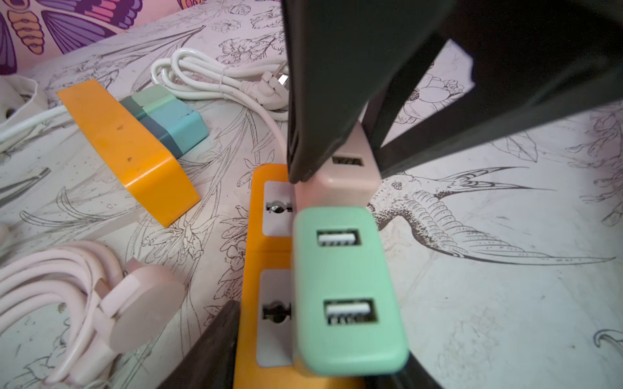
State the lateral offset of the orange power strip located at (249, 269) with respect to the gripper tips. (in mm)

About 21 millimetres to the left.

